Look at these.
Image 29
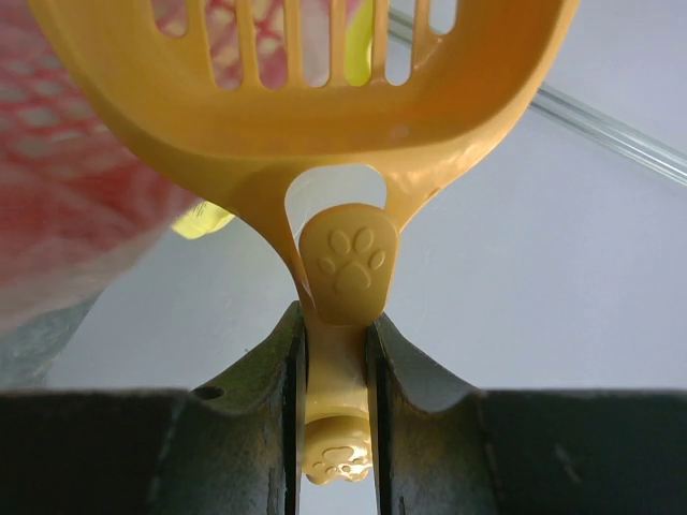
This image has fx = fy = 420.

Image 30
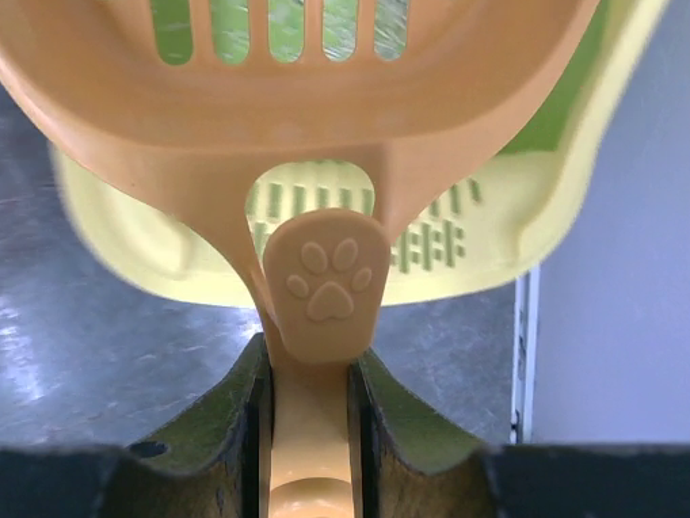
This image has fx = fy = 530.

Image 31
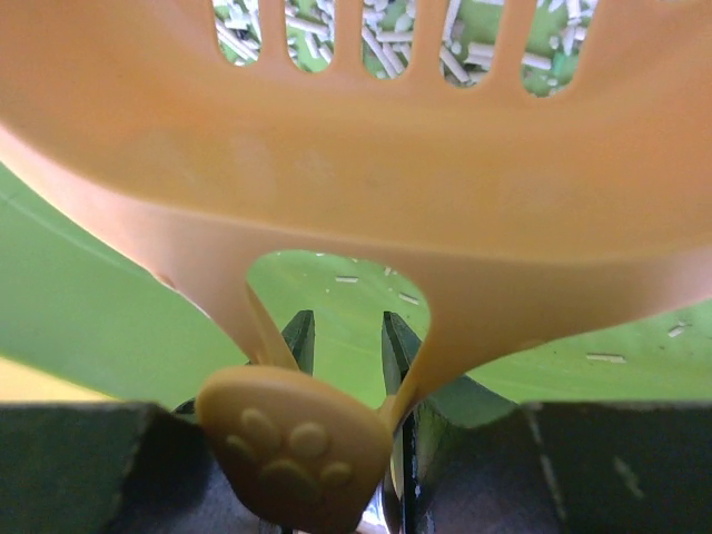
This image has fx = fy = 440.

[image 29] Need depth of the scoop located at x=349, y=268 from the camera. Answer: Approximately 0.102 m
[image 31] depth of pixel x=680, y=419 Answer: Approximately 0.034 m
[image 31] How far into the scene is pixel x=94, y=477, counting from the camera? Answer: Approximately 0.031 m
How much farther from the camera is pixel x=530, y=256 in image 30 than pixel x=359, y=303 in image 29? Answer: 0.185 m
